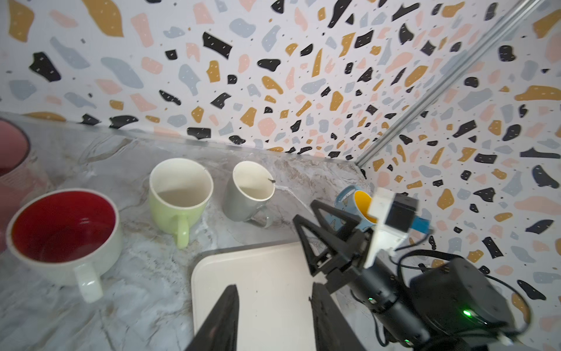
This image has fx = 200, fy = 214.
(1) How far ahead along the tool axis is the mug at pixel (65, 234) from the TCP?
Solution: 13.5 centimetres more.
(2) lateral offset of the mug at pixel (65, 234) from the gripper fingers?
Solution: My estimate is 27.3 centimetres left.
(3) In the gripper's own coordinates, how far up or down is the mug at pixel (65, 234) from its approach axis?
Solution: It's 8.2 centimetres down.
